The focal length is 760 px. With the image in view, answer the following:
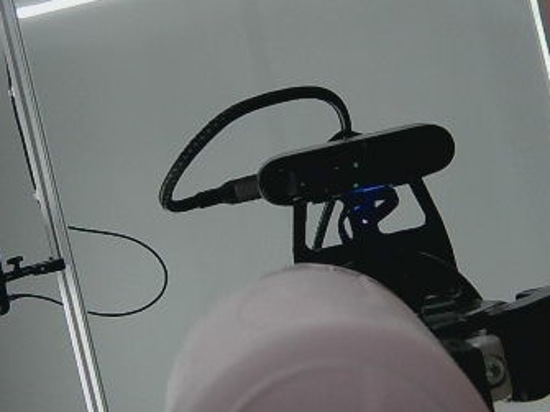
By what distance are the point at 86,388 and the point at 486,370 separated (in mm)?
1244

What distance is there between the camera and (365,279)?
0.590 ft

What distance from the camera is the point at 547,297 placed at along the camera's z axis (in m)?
0.253

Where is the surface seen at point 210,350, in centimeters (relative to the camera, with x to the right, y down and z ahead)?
(-1.2, 2.8, 14.9)

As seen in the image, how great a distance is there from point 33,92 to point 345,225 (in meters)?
1.136

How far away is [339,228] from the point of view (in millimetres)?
339

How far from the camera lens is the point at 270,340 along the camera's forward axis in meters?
0.139

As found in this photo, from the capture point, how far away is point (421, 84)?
2431mm

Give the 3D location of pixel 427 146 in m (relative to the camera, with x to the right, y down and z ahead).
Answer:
(0.068, -0.026, 0.341)

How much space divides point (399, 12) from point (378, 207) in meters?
2.190

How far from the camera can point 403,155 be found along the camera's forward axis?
341mm

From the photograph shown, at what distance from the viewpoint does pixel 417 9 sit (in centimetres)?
241.3

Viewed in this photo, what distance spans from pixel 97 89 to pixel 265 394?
2.458m

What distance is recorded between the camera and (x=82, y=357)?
4.481ft

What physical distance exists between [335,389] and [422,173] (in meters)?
0.222

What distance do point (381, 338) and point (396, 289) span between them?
0.580 ft

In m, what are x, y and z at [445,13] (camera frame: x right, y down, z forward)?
(0.540, -0.609, 2.410)

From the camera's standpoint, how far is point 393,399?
132 millimetres
